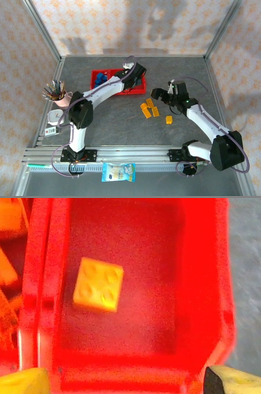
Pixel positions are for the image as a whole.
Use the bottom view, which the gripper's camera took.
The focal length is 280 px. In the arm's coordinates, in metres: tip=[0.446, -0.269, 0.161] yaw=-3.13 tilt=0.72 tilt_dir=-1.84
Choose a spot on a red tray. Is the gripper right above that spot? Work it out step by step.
Red tray: at (137, 380)
Going straight down, the gripper lands at: (90, 363)
Gap right in the image ~ 0.035 m
Gap up in the image ~ -0.012 m
Image right, in the arm's axes = (cos(yaw), sin(yaw)) = (cos(-3.13), sin(-3.13)) = (-1.000, -0.012)
Image up, in the arm's axes = (-sin(yaw), cos(yaw)) = (0.012, -1.000)
Move = gap right * image right + gap up * image up = 0.035 * (-1.000, -0.012) + (-0.012) * (0.012, -1.000) = (-0.035, 0.012) m
Target = tip + move = (0.446, -0.269) + (-0.035, 0.012) = (0.411, -0.257) m
Distance to move = sqrt((-0.035)**2 + 0.012**2) = 0.037 m
Lined up (within 0.02 m)? 0.037 >= 0.02, so no
